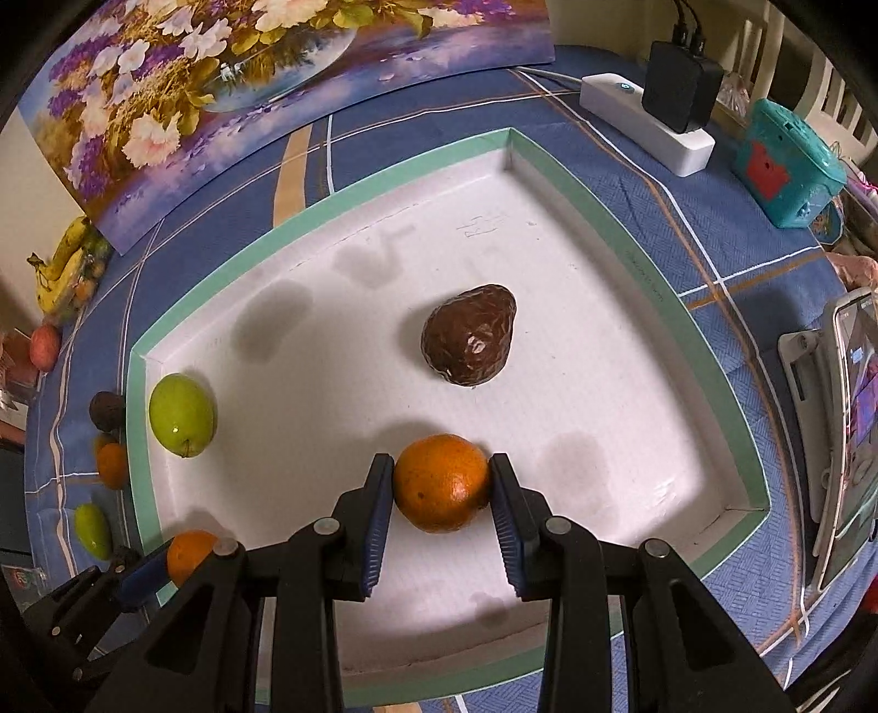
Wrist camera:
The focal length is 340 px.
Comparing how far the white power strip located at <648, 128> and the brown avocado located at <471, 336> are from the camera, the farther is the white power strip.
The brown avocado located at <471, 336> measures 3.3 centimetres across.
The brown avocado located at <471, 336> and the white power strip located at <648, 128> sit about 21.4 centimetres from each other.
